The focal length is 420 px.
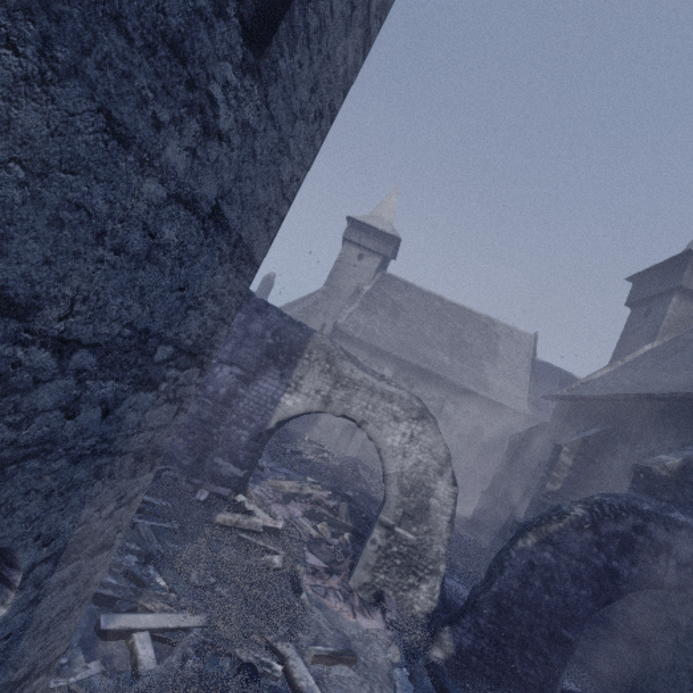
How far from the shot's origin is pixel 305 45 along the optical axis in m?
2.88

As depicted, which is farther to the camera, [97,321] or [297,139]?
[297,139]

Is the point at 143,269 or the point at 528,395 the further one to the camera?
the point at 528,395

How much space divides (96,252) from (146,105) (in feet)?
2.27

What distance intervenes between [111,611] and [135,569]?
798mm

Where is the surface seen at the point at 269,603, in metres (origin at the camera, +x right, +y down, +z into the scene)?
(-1.11, 3.69, 6.18)

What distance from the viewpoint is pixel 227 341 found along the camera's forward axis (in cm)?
948

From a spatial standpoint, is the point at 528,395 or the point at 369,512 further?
the point at 528,395

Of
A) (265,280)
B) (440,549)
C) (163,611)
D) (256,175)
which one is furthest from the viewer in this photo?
(265,280)

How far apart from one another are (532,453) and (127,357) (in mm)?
18958

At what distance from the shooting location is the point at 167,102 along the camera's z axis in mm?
1931

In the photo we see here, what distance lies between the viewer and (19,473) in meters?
2.12

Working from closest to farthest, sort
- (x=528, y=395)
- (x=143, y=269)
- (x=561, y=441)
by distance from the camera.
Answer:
(x=143, y=269), (x=561, y=441), (x=528, y=395)

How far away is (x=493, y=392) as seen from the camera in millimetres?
27017

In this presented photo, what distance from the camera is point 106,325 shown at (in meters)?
2.24

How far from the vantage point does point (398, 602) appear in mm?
8125

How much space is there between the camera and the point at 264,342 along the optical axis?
30.8 feet

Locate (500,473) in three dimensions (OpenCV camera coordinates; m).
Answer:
(6.78, 5.59, 18.96)

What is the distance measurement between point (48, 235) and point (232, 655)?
5030 mm

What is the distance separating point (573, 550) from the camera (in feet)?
22.9

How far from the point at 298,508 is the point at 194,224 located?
10.3 metres

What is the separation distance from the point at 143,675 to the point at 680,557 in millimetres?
7661

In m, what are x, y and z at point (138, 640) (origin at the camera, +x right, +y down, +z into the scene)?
(-2.21, 3.12, 4.55)
